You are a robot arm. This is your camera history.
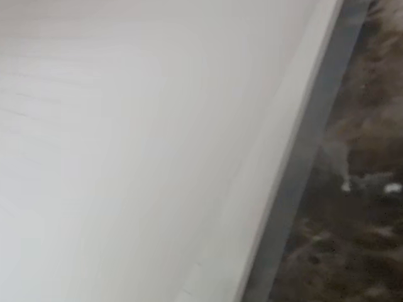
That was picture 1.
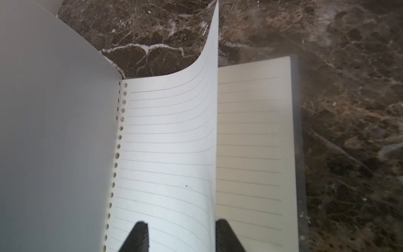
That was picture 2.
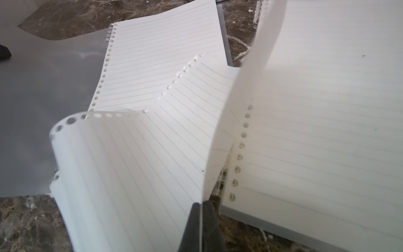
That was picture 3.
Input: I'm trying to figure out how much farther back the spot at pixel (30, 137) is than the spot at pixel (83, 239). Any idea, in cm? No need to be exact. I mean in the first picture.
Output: 3
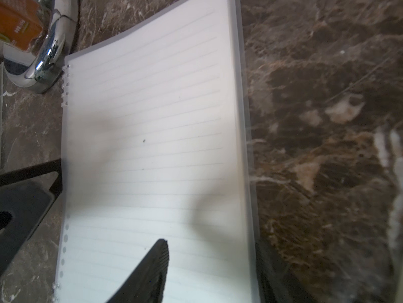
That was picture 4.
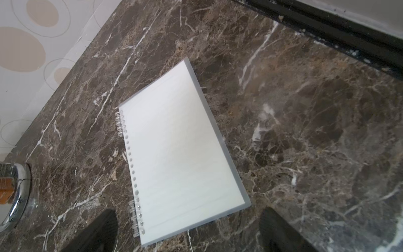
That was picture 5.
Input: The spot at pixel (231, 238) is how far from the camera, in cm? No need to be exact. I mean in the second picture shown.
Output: 8
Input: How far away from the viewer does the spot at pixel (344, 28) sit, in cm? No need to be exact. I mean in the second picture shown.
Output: 17
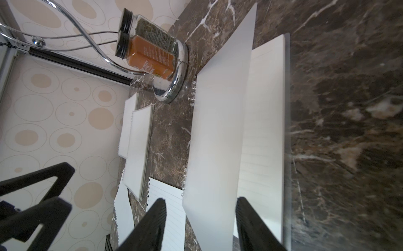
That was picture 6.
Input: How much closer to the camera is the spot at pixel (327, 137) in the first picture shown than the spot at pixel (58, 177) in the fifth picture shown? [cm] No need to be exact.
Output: 20
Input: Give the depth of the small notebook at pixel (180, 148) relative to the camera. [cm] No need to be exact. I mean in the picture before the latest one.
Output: 24
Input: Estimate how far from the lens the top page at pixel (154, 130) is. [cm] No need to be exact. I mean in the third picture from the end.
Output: 13
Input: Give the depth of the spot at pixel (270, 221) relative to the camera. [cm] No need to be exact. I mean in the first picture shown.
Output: 13
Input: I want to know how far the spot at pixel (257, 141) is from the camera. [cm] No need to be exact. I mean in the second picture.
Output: 17
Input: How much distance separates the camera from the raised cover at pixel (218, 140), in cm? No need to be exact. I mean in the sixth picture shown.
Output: 20
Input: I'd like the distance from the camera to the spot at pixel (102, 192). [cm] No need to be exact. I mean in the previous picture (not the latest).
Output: 28
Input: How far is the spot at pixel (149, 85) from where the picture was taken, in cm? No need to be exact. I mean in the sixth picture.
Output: 50
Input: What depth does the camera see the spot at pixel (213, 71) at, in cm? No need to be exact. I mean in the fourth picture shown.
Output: 12
